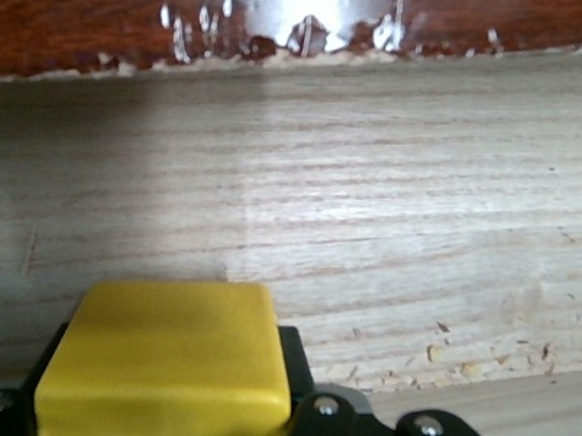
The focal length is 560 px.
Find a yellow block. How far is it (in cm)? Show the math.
Position in the image: (162, 393)
Edges: (36, 390), (288, 390)
Apparent size = 288 - 36 = 252 px
Actual size ≈ 4.9 cm
Distance = focal length * actual size / apparent size = 560 * 4.9 / 252 = 10.9 cm
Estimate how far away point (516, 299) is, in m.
0.193
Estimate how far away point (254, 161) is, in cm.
17.9
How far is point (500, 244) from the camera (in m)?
0.190
